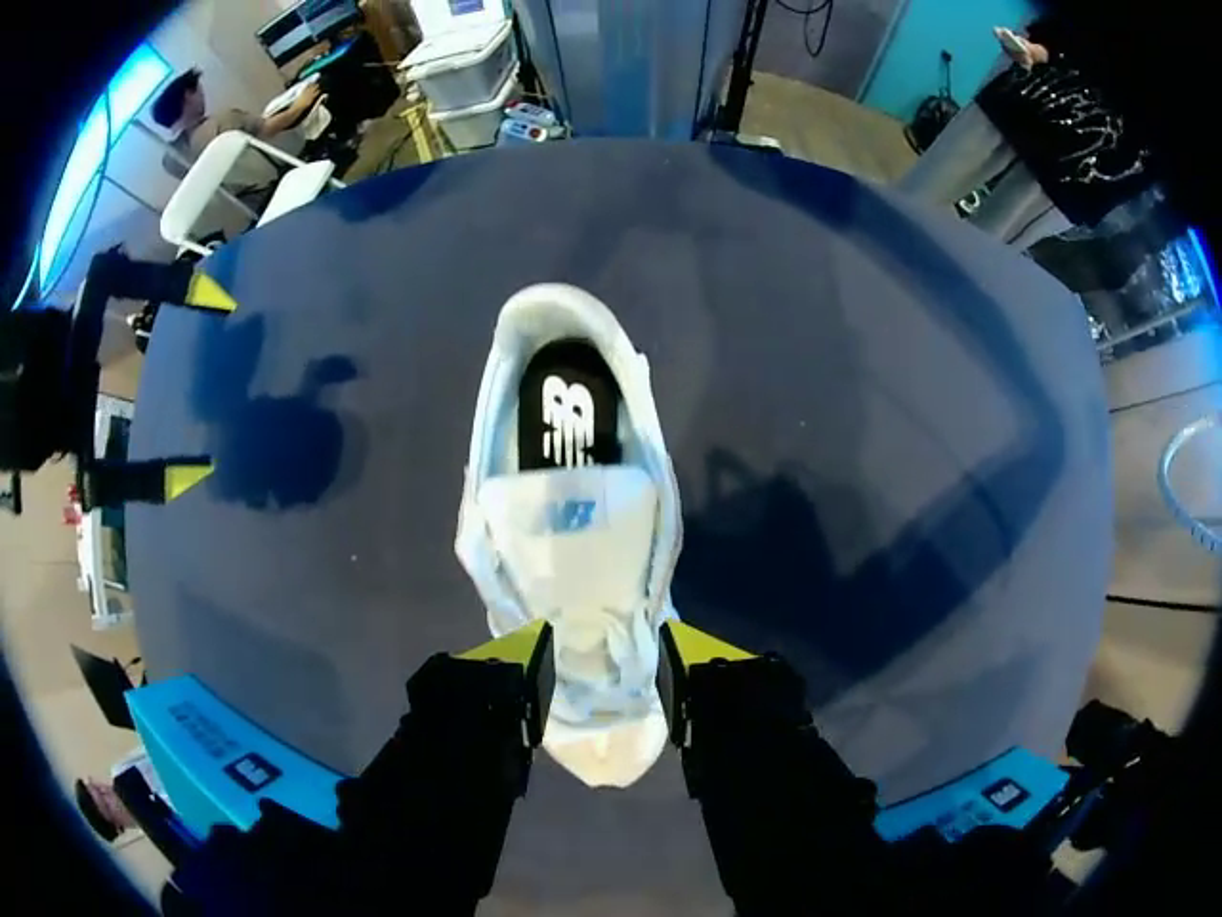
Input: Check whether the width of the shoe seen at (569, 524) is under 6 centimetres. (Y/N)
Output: N.
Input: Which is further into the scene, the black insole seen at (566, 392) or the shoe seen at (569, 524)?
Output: Probably the black insole.
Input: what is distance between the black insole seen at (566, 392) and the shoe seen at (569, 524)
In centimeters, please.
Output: I'd say 8.1 centimetres.
